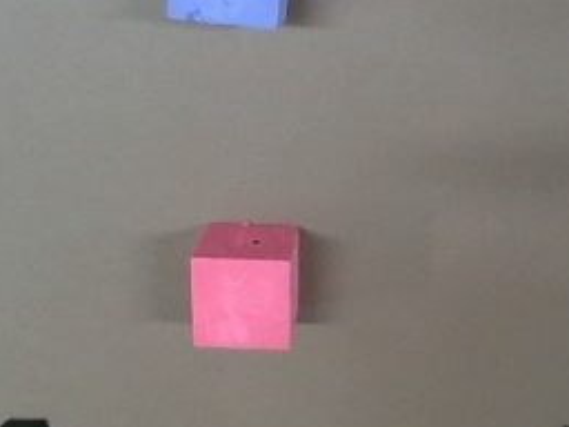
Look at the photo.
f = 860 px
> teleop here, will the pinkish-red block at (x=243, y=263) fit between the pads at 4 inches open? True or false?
true
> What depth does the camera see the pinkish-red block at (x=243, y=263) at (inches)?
20.1
